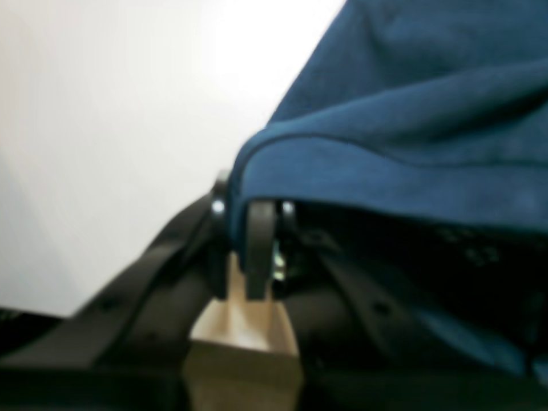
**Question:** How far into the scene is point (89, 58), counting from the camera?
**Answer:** 15.6 cm

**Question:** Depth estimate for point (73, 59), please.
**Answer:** 15.7 cm

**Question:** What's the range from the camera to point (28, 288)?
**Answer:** 15.6 cm

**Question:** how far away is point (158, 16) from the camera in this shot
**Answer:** 15.5 cm

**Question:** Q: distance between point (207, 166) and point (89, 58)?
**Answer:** 8.8 cm

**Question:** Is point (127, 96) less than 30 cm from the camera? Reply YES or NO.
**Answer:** YES

